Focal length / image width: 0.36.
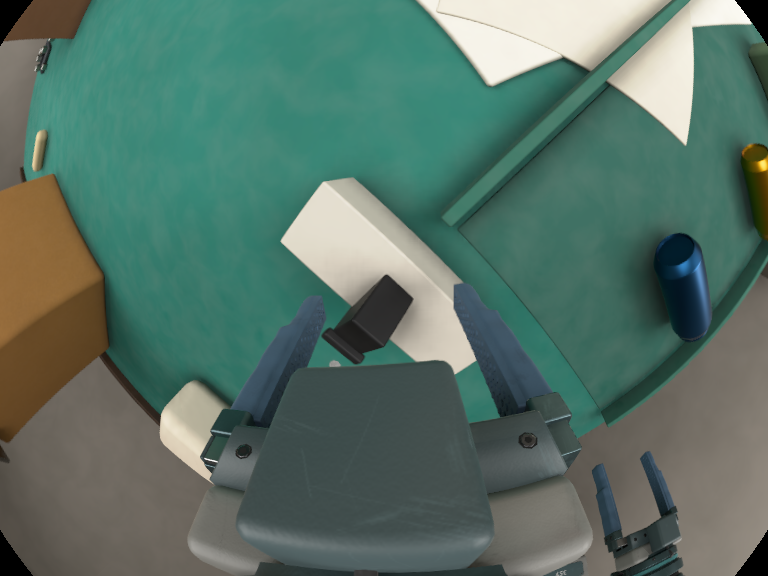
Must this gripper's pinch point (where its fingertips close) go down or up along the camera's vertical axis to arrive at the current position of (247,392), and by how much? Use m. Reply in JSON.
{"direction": "down", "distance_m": 0.030}

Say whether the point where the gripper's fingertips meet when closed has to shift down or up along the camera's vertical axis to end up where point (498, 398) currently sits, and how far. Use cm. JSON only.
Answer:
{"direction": "down", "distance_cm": 3.2}

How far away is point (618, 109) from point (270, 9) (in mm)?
369

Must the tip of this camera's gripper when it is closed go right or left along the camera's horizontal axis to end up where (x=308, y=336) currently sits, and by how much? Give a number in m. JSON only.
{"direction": "left", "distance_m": 0.041}

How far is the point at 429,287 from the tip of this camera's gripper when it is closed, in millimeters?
38

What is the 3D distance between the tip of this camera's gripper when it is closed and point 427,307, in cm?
4.2

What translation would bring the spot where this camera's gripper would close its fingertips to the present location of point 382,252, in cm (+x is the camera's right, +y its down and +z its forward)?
(-0.4, -3.3, 1.8)

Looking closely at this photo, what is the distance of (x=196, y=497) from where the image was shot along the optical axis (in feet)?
5.206

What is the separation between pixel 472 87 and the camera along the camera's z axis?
18.3cm

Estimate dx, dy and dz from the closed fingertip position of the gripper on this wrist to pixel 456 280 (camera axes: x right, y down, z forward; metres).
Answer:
(0.063, -0.015, 0.073)

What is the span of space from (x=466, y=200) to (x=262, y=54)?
0.259 meters

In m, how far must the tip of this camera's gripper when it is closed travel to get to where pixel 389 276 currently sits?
0.029

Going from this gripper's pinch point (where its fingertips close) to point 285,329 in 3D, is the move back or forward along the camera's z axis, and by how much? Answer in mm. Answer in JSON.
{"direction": "back", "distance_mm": 40}

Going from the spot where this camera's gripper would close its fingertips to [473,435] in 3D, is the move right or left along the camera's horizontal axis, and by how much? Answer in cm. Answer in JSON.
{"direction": "right", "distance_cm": 1.8}

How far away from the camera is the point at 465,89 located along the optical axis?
185mm

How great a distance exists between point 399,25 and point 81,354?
0.970 m

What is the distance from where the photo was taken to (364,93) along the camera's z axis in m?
0.201

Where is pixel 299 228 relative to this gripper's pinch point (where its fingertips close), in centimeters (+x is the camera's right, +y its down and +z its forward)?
(-6.4, -5.2, 2.2)

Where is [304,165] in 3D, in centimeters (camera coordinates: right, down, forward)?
(-7.7, -11.9, 23.9)

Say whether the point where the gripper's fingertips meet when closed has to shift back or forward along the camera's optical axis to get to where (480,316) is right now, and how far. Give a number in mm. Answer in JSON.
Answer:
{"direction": "back", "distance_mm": 46}
